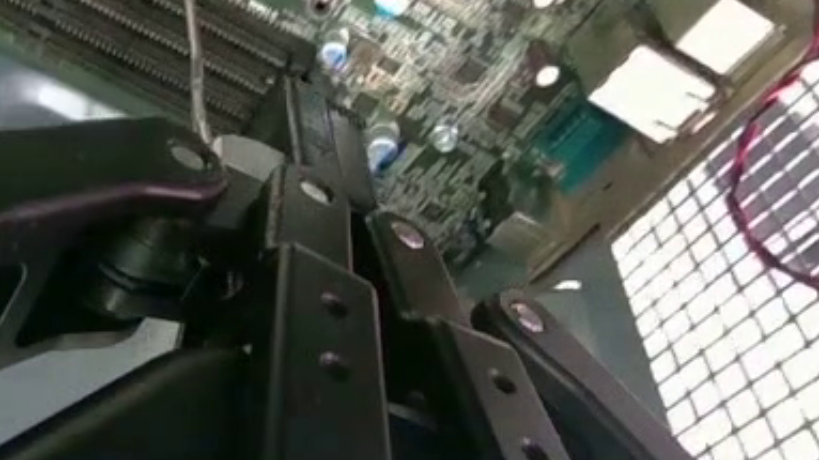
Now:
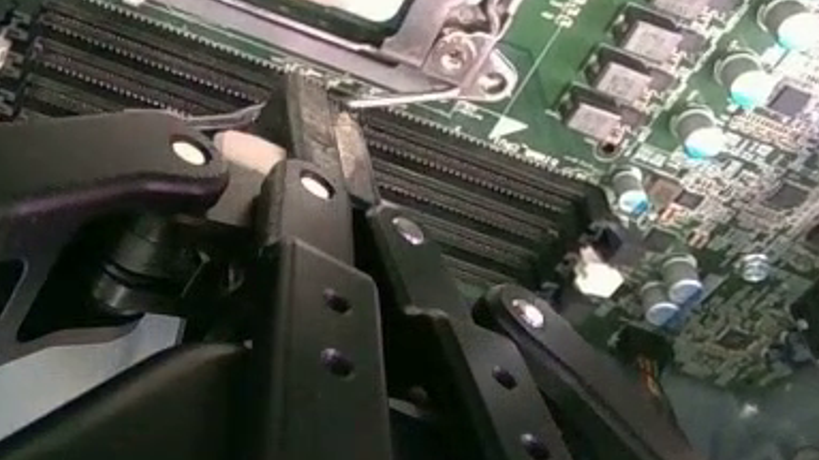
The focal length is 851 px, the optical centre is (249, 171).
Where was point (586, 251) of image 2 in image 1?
hidden
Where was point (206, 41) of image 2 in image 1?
out of view
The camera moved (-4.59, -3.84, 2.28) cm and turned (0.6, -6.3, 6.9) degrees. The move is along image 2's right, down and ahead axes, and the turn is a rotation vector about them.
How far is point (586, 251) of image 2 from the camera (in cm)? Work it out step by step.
In image 1: hidden, so can't triangulate
Depth ≈ 19.7 cm
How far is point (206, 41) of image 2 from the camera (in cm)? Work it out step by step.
In image 1: out of view, so can't triangulate
Depth ≈ 19.2 cm
